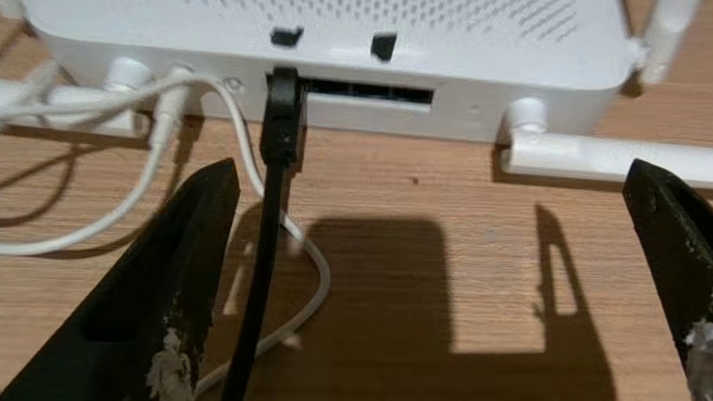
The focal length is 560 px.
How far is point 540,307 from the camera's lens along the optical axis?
174 mm

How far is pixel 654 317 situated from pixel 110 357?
164mm

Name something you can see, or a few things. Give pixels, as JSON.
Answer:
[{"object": "ethernet cable", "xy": [279, 135]}]

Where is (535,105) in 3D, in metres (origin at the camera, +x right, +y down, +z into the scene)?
(0.060, -0.032, 0.185)

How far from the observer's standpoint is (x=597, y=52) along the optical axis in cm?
18.6

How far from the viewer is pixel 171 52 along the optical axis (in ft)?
0.580

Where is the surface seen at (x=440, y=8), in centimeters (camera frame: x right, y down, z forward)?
(2.9, -6.6, 19.1)

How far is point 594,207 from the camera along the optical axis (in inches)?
7.67

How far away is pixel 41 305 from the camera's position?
169mm

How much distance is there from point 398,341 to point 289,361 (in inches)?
1.29

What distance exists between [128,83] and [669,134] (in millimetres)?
199

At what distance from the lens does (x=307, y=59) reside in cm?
17.8

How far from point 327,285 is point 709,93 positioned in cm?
18.0

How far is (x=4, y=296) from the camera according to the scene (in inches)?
6.68

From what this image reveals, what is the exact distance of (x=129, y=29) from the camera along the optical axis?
178 mm
